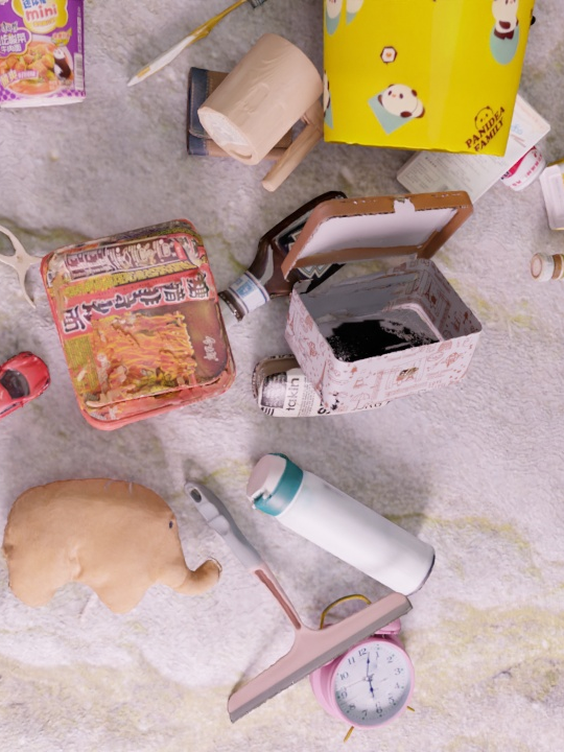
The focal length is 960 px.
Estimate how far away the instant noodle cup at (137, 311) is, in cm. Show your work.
Endpoints: (115, 233), (166, 411)
Physical size ≈ 18.8 cm
Size in pixels = √((166 - 115)² + (411 - 233)²) = 185 px
Distance = focal length × physical size / size in pixels = 960 × 18.8 / 185 = 97.6 cm
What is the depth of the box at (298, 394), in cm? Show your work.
Endpoints: (254, 400), (388, 400)
Physical size ≈ 14.8 cm
Size in pixels = 388 - 254 = 134 px
Distance = focal length × physical size / size in pixels = 960 × 14.8 / 134 = 106.0 cm
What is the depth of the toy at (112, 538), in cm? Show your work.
Endpoints: (4, 561), (219, 563)
Physical size ≈ 21.9 cm
Size in pixels = √((219 - 4)² + (563 - 561)²) = 215 px
Distance = focal length × physical size / size in pixels = 960 × 21.9 / 215 = 97.8 cm
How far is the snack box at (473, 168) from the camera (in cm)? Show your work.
Endpoints: (414, 193), (522, 95)
Physical size ≈ 16.0 cm
Size in pixels = √((522 - 414)² + (193 - 95)²) = 146 px
Distance = focal length × physical size / size in pixels = 960 × 16.0 / 146 = 105.2 cm
